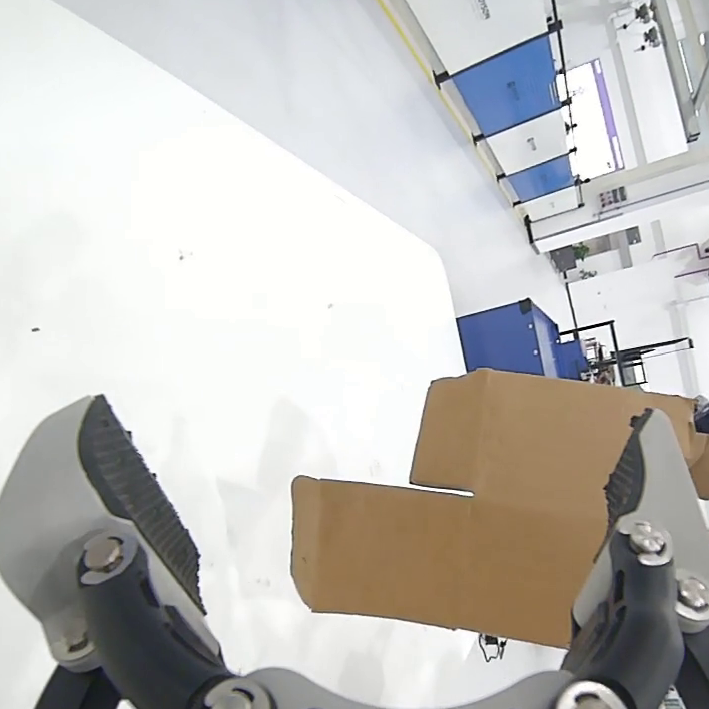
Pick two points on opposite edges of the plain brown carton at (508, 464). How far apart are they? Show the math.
True span ≈ 14.2 cm
Endpoints: (484, 632), (522, 375)
Span in the image = sqrt((522 - 484)^2 + (632 - 375)^2) = 260 px
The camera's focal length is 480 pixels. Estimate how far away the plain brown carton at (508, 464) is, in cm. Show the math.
Distance = focal length * true span / span in the image = 480 * 14.2 / 260 = 26.2 cm
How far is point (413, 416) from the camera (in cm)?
60.5
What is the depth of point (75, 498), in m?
0.078
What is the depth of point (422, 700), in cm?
47.9
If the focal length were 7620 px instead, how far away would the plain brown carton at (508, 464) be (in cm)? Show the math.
Distance = focal length * true span / span in the image = 7620 * 14.2 / 260 = 416.2 cm
